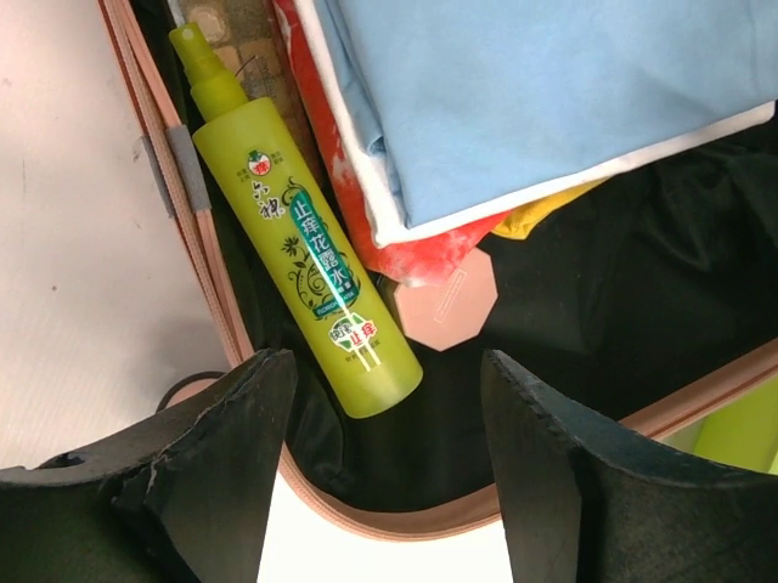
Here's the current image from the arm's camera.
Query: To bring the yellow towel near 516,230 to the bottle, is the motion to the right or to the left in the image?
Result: left
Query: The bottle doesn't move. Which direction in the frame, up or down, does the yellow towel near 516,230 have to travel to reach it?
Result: down
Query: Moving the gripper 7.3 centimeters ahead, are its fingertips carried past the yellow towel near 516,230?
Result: no
